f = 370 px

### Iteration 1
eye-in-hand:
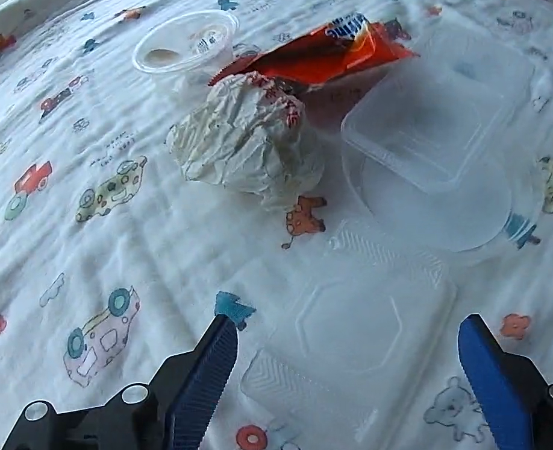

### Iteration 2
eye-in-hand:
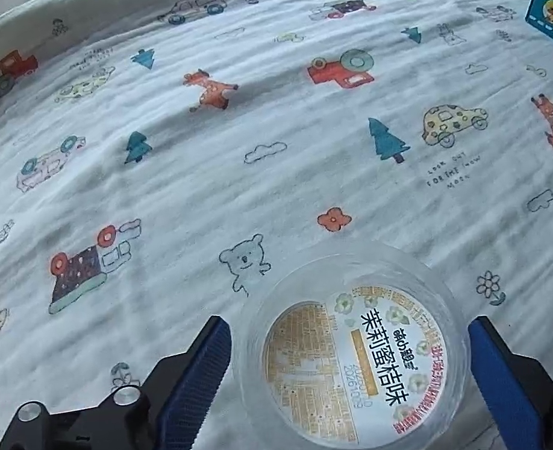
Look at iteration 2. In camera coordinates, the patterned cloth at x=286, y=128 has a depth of 0.188m.
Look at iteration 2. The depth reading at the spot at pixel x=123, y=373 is 0.131m.
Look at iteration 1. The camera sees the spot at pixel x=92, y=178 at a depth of 0.195m.
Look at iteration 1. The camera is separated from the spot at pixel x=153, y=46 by 0.213m.
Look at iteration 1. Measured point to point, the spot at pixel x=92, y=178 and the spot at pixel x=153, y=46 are 0.093m apart.
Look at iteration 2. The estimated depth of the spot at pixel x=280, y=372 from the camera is 0.104m.
